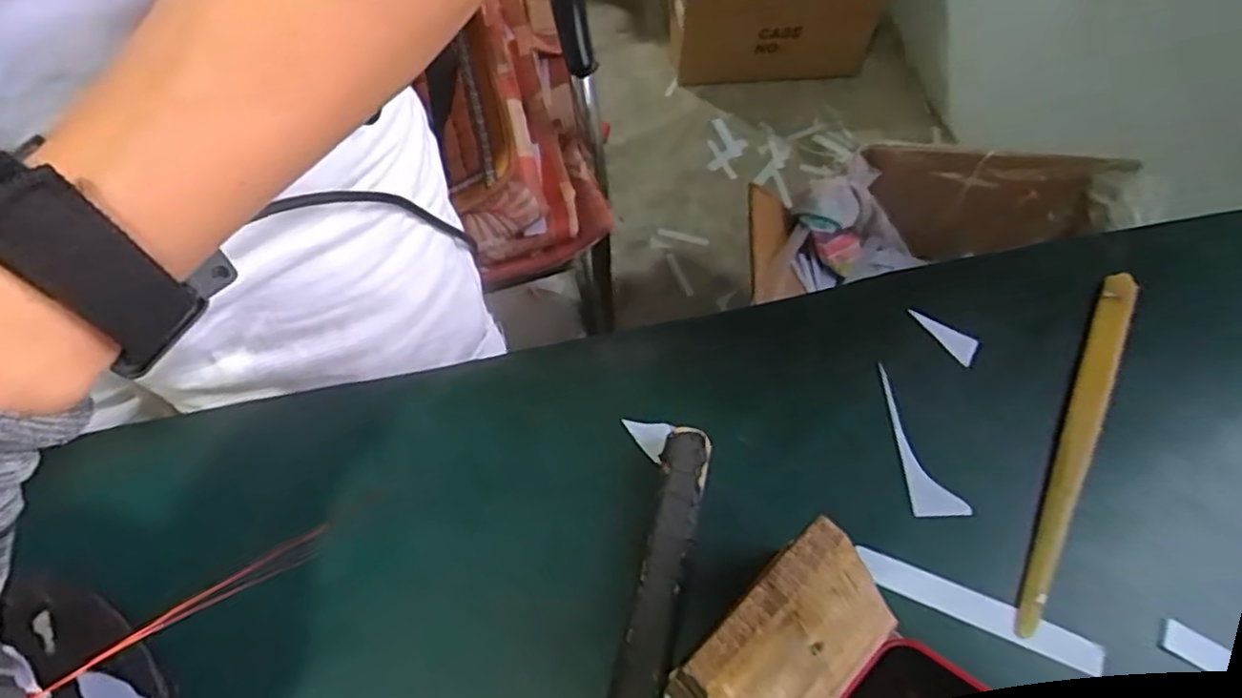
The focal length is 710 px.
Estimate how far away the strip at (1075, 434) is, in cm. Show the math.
Edge pixels: (1126, 273), (1020, 636)
Actual size ≈ 19.3 cm
Apparent size = √((1126 - 1020)² + (636 - 273)²) = 378 px
Distance = focal length × actual size / apparent size = 710 × 19.3 / 378 = 36.3 cm
